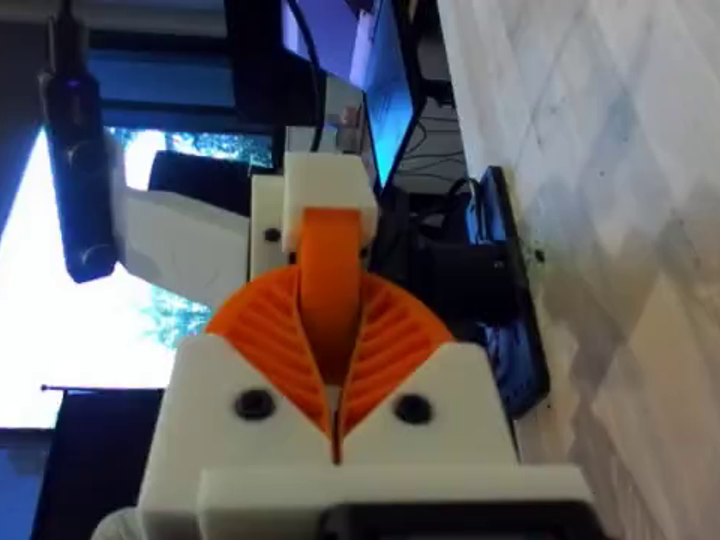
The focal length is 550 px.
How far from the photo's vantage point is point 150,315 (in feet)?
8.40

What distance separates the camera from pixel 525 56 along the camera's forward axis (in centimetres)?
43.3

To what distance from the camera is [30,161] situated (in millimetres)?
2725

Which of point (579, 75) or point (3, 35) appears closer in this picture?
point (579, 75)

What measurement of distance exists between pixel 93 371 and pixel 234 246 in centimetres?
240.6

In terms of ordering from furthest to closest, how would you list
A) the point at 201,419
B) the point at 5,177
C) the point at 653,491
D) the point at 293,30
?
the point at 5,177
the point at 293,30
the point at 653,491
the point at 201,419

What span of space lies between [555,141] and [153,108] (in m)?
3.40

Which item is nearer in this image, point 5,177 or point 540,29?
point 540,29

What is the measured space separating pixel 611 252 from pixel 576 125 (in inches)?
3.60

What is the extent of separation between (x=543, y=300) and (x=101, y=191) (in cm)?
29.0

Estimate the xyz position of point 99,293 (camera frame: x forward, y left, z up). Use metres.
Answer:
(2.542, 1.239, -0.111)

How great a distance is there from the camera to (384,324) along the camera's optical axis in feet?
0.56

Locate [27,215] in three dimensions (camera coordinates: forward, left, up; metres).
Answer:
(2.607, 1.641, 0.271)

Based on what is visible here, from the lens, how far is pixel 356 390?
150 millimetres

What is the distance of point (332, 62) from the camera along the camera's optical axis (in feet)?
3.78

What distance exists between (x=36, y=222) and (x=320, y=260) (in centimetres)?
291.2

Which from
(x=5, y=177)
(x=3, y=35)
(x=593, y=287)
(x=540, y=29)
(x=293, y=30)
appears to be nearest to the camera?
(x=593, y=287)

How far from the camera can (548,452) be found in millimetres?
369

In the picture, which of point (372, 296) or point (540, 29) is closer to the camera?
point (372, 296)

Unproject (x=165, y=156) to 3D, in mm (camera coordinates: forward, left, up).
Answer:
(320, 116, 68)

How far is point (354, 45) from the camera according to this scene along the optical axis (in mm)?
1071

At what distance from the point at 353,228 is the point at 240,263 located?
12.9 cm

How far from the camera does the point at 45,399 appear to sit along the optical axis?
2258 millimetres
